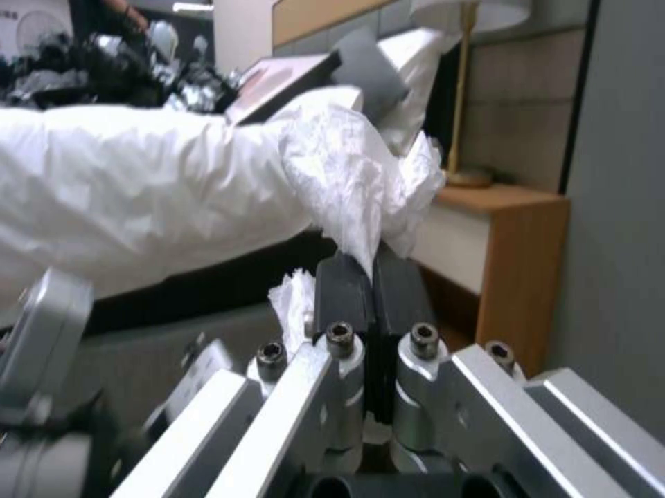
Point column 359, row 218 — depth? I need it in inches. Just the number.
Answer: 5.2
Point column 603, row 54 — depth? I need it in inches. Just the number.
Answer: 32.5
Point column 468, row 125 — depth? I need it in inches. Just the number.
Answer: 47.4
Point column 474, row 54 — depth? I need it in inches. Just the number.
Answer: 45.3
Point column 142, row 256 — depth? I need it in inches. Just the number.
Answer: 30.1
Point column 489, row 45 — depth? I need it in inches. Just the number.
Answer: 43.2
